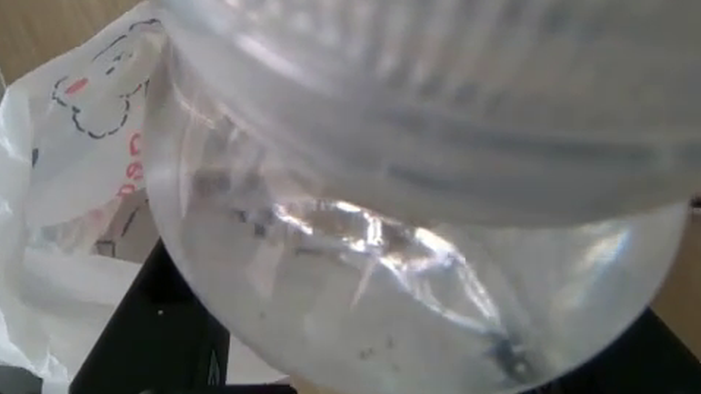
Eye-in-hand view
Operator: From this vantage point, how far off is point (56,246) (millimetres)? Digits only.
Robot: 265
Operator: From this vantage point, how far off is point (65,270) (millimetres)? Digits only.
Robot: 266
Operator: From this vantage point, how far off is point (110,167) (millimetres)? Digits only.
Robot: 261
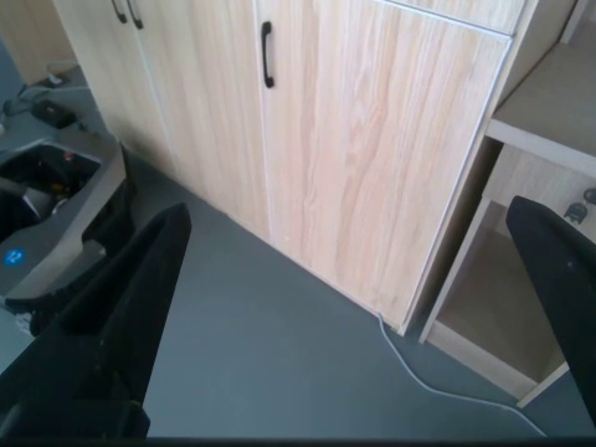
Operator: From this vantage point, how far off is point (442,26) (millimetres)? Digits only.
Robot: 530
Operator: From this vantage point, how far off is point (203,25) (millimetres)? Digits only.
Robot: 800
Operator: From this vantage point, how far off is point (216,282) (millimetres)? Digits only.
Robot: 1110
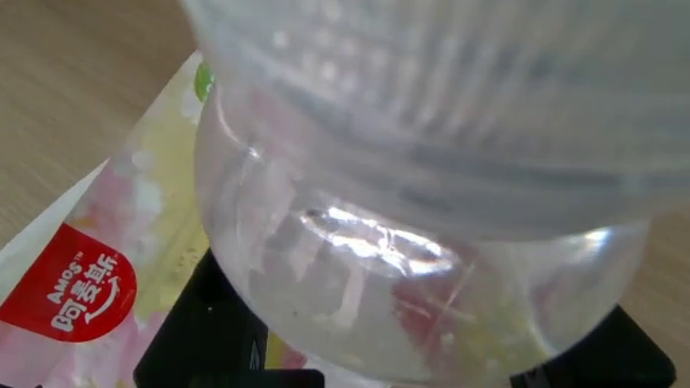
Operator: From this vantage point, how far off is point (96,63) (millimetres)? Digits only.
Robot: 371
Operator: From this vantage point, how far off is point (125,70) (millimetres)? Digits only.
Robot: 367
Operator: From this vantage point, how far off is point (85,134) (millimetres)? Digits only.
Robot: 338
